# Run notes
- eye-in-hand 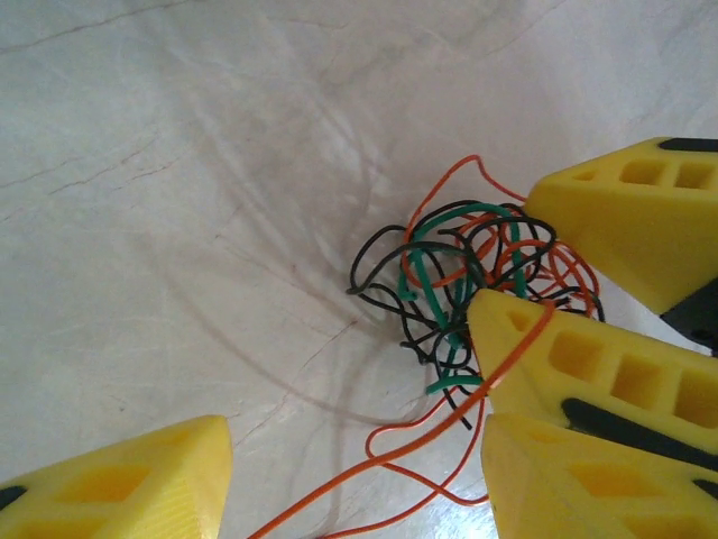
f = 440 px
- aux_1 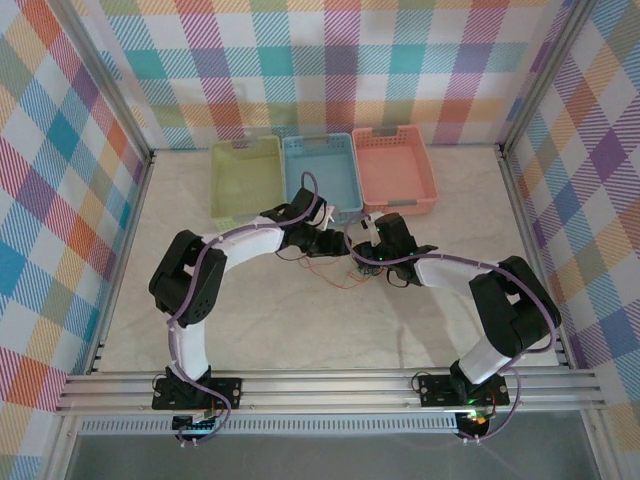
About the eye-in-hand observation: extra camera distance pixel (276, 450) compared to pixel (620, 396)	5.2 centimetres.
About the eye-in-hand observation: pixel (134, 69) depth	11.3 centimetres.
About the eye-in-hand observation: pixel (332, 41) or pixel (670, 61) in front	Pixel (332, 41).
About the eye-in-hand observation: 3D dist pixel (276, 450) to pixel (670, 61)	33.1 centimetres.
